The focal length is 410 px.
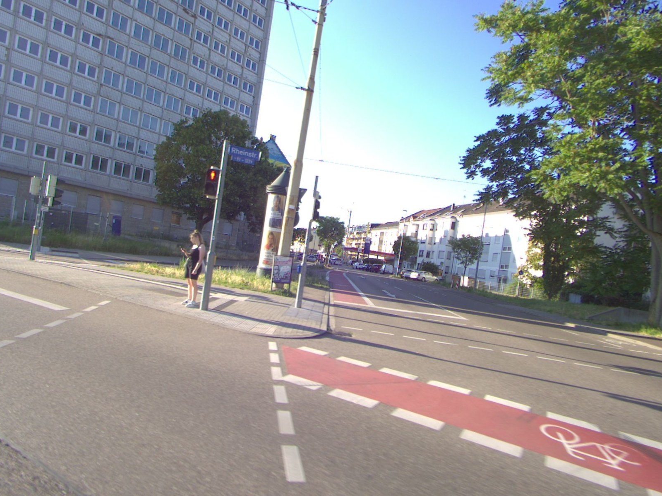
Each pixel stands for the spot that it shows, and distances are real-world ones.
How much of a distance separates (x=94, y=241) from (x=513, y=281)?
169 feet

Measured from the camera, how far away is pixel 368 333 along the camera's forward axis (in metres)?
8.70

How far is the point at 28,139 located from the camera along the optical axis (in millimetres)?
34922

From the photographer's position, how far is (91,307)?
24.3ft

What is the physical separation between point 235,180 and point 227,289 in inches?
690

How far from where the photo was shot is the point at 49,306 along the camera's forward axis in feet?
23.0

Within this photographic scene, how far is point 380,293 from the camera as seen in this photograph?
2196 centimetres

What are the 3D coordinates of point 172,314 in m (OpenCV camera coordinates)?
(-3.05, 1.24, 7.72)

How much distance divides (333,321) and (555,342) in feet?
21.0

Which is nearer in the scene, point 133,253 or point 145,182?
point 133,253

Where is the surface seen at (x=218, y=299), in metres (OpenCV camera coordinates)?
(-2.86, 1.27, 10.22)

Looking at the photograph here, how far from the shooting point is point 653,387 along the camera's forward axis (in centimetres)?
718

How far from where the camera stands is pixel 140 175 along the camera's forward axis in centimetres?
4864

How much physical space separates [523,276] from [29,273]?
178ft

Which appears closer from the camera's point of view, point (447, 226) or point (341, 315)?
point (341, 315)

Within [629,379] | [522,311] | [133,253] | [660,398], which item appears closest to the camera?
[660,398]

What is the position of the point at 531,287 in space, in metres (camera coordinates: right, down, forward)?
(25.20, 4.86, 52.23)

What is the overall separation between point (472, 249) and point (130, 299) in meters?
41.9

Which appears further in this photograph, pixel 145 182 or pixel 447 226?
pixel 447 226

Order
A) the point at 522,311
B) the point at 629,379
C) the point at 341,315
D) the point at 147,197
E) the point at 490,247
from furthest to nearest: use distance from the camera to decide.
the point at 490,247, the point at 147,197, the point at 522,311, the point at 341,315, the point at 629,379

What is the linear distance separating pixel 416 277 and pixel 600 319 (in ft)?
117

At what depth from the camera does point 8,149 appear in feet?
109

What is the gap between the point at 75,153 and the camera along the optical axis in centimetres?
3775
